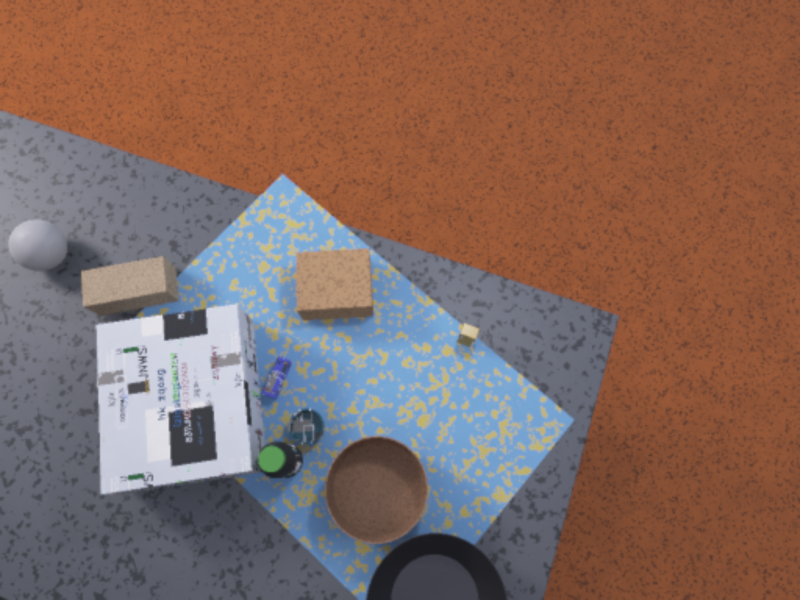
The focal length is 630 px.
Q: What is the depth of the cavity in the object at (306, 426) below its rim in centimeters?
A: 1.8
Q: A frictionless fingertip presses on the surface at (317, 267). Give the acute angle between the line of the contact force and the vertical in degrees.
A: 0
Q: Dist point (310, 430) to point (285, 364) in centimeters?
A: 9.6
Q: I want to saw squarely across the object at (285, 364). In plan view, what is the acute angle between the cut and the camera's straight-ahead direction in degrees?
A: 69
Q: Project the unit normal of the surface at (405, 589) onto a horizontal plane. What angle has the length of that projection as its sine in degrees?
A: 0
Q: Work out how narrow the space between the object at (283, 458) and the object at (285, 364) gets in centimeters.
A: 6.2
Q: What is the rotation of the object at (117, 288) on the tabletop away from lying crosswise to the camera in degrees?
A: 11
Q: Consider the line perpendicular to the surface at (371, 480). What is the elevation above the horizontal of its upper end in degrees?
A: 90
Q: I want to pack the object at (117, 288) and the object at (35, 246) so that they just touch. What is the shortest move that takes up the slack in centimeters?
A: 4.9
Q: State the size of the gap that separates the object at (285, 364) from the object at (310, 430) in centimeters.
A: 3.6
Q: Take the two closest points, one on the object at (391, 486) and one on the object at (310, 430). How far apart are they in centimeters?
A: 3.8
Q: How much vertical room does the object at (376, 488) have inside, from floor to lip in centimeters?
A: 5.3
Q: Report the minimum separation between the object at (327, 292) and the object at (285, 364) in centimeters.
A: 6.2
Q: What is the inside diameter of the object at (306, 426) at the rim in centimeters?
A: 4.3
